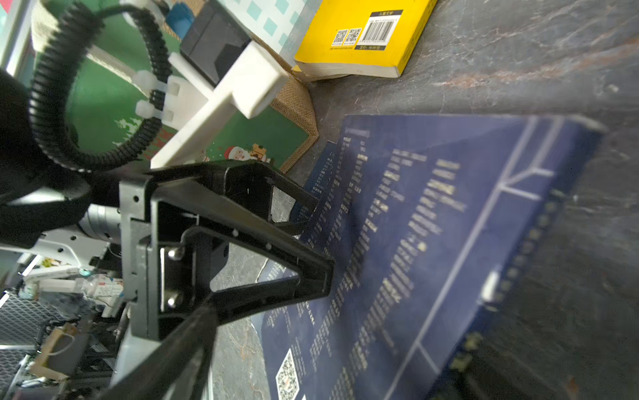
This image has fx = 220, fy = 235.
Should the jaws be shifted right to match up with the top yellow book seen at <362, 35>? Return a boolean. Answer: True
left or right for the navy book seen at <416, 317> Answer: Right.
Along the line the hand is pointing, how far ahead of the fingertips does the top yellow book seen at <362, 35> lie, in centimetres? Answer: 20.4 cm.
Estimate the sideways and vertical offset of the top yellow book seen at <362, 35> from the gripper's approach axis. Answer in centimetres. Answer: Right: 4.7 cm, then up: 12.0 cm.
